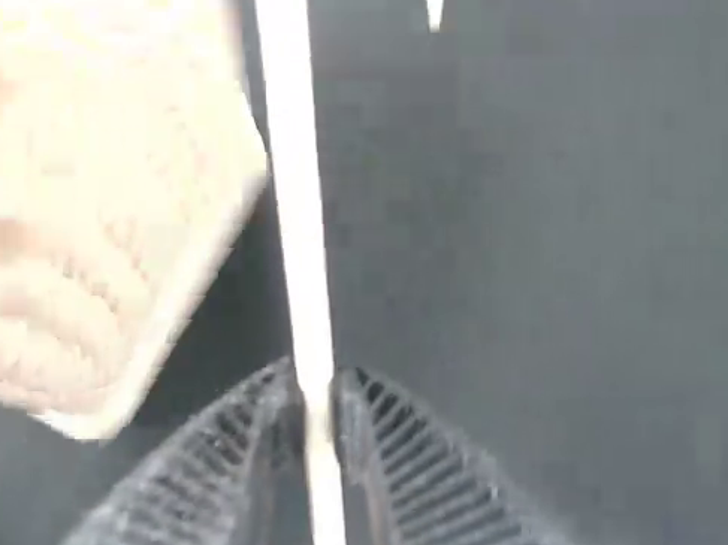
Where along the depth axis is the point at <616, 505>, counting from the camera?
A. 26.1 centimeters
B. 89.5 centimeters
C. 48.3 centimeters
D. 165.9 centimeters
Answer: A
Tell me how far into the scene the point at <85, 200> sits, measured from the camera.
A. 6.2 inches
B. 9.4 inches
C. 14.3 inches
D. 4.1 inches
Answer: A
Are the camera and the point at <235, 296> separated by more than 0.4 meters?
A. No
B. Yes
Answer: A
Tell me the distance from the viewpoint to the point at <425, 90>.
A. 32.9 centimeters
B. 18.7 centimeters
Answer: A
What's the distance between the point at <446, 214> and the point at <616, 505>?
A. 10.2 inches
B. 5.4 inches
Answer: B
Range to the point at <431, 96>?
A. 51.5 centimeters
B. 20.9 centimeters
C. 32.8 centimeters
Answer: C
